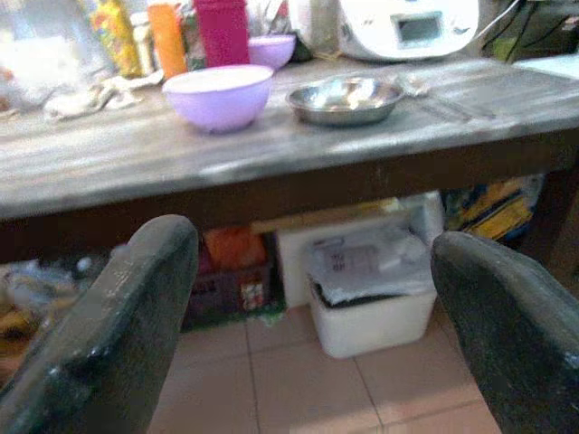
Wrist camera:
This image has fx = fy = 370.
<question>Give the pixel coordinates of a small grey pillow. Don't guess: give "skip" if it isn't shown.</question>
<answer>skip</answer>
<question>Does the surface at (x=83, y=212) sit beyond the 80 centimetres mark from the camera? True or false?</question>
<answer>False.</answer>
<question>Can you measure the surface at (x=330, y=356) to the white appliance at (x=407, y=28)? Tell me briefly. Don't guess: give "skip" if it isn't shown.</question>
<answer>Roughly 83.2 centimetres.</answer>
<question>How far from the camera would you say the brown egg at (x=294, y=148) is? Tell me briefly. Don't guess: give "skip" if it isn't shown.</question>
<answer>skip</answer>
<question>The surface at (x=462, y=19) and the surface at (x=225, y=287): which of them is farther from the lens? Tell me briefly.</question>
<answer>I'd go with the surface at (x=225, y=287).</answer>
